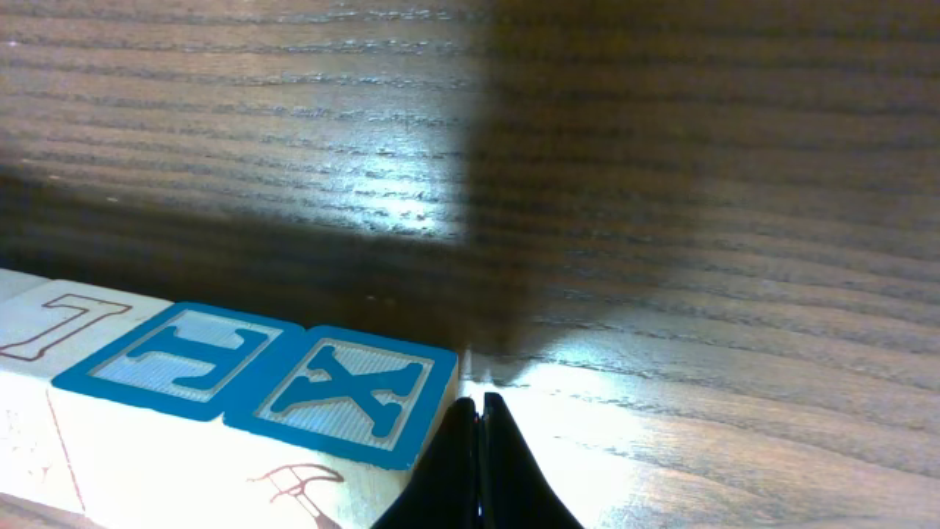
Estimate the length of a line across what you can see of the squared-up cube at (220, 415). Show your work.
Actual size ≈ 6.7 cm
Edges: (63, 415), (435, 417)
Size in pixels = √((435 − 63)² + (417 − 415)²) = 372 px
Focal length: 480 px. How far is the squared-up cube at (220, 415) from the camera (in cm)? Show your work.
Distance = focal length × actual size / size in pixels = 480 × 6.7 / 372 = 8.6 cm
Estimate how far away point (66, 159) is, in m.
0.101
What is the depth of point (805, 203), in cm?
7.7
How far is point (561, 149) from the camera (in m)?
0.080
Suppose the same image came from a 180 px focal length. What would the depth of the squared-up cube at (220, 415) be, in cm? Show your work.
Distance = focal length × actual size / size in pixels = 180 × 6.7 / 372 = 3.2 cm
